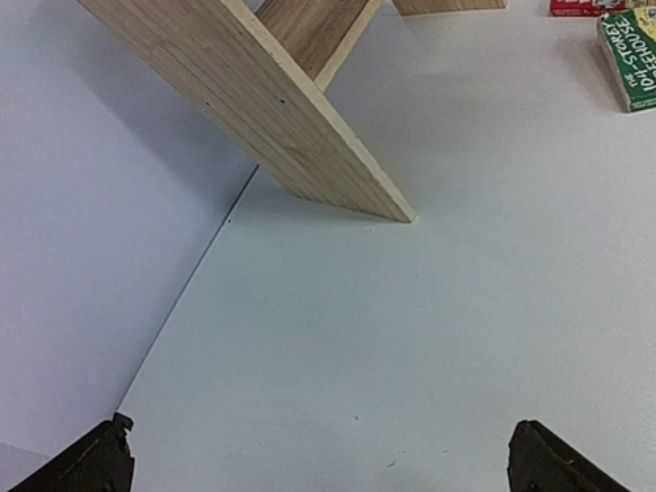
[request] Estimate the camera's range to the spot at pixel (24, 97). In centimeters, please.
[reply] That's 46 centimeters.
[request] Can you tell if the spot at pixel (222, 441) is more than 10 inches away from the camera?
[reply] Yes.
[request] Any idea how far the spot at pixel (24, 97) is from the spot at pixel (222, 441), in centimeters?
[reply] roughly 50 centimeters
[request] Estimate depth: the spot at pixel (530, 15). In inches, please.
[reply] Looks like 21 inches.
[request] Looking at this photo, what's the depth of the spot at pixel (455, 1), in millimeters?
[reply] 615 millimeters from the camera.
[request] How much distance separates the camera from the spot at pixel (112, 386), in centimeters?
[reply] The spot at pixel (112, 386) sits about 64 centimeters away.
